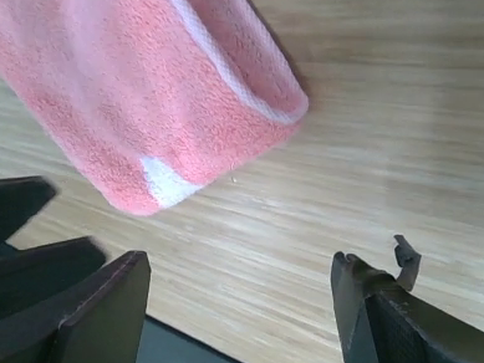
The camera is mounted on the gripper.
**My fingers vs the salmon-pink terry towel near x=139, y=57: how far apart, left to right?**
left by 3.6 cm

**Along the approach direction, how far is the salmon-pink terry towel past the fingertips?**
roughly 6.5 cm

